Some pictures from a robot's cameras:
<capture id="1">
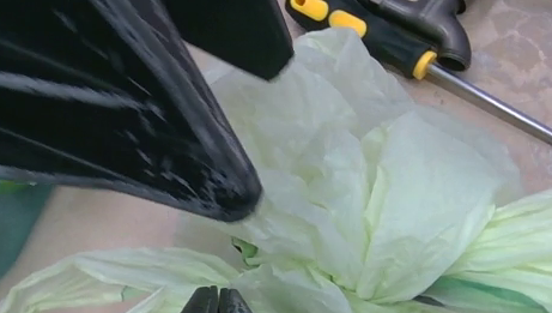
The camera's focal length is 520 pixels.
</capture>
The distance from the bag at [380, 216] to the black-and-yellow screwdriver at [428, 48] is 7.9 inches.
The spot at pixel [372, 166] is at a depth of 5.9 inches.
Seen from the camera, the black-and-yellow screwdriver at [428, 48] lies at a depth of 12.4 inches.
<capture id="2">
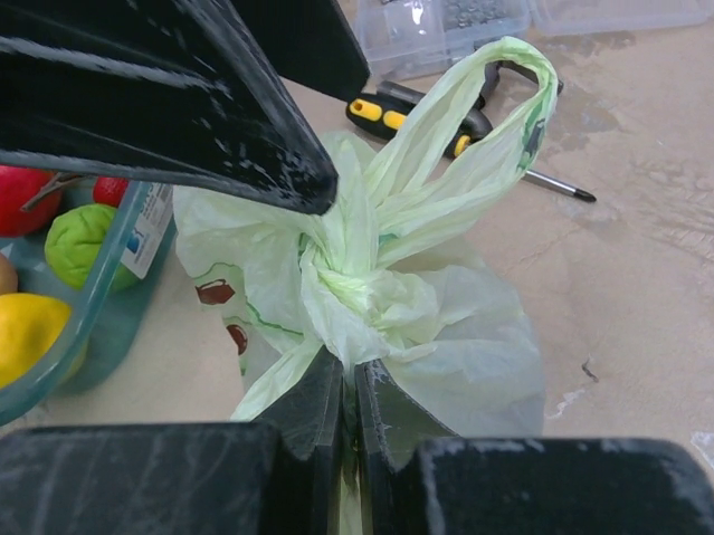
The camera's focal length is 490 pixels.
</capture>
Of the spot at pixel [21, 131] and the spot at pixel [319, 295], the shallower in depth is the spot at pixel [21, 131].
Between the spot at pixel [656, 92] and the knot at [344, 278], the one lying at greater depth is the spot at pixel [656, 92].
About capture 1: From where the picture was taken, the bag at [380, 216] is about 5.5 inches away.
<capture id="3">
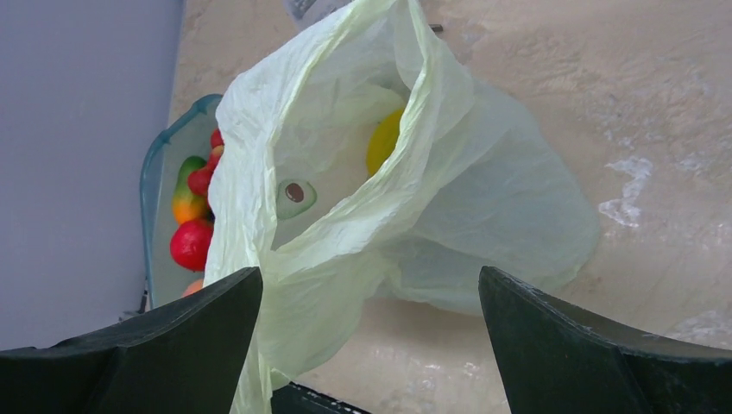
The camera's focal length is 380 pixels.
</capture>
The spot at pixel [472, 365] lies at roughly 14.7 inches from the camera.
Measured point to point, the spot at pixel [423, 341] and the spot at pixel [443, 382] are 1.7 inches apart.
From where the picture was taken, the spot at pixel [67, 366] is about 2.1 inches away.
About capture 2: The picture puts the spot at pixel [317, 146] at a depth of 4.2 inches.
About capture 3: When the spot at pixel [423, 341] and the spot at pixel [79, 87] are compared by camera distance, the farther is the spot at pixel [79, 87].
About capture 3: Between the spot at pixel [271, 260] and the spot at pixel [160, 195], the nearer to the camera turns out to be the spot at pixel [271, 260].
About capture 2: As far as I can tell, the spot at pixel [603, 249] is 12.6 inches from the camera.
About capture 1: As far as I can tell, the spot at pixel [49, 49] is 3.5 inches from the camera.
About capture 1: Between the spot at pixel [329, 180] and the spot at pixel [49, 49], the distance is 3.3 inches.
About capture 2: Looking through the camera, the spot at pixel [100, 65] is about 3.6 inches away.
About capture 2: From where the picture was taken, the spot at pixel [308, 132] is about 4.1 inches away.
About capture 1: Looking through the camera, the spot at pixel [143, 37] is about 3.4 inches away.
